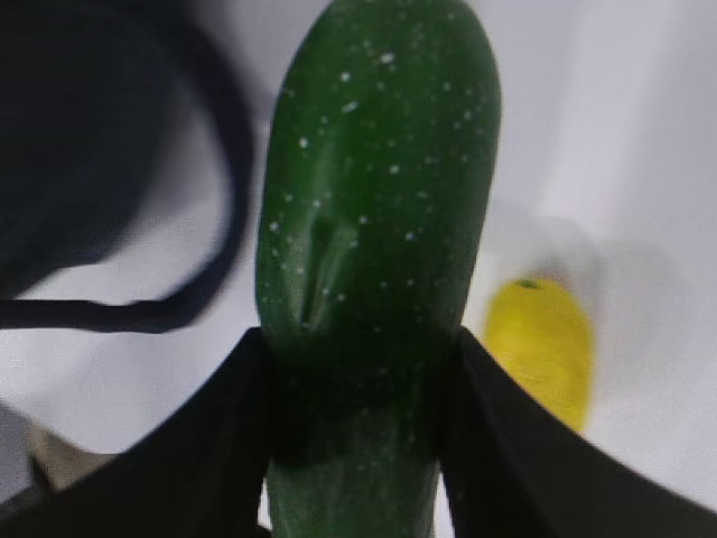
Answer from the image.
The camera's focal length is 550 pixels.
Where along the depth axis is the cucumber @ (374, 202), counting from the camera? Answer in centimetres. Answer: 9.0 cm.
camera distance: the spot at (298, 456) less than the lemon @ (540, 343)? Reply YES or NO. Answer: YES
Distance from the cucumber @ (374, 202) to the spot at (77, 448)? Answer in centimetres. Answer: About 40.1 cm apart.
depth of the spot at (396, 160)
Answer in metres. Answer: Maybe 0.089 m.
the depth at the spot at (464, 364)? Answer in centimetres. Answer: Maybe 10.0 cm.
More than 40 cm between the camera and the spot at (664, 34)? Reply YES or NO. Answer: NO
